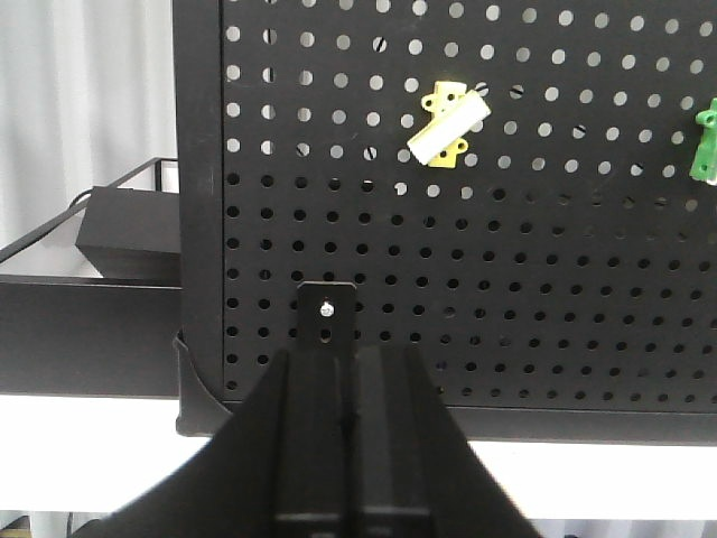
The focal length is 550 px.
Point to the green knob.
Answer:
[704, 140]

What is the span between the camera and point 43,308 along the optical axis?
0.308 metres

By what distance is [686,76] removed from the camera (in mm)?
250

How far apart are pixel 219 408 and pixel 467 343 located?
5.39 inches

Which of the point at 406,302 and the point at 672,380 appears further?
the point at 672,380

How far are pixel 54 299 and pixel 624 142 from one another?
30.4cm

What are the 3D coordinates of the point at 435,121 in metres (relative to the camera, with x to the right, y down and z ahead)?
(0.039, -0.054, 0.241)

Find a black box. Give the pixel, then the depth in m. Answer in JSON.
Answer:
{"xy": [128, 230], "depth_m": 0.317}

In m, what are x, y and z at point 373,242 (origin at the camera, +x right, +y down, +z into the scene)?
(0.013, -0.001, 0.271)

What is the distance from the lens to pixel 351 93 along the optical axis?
0.810ft

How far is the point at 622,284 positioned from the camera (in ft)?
0.929

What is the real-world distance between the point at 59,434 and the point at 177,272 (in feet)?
0.350

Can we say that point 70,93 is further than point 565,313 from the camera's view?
Yes

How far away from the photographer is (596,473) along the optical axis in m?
0.308

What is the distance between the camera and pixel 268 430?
3.20 inches

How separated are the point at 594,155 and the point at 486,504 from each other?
0.228 metres

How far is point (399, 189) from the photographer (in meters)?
0.267

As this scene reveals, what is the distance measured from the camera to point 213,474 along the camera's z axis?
0.071 meters

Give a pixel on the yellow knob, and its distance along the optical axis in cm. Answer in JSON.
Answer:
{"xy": [448, 123], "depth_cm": 23.7}
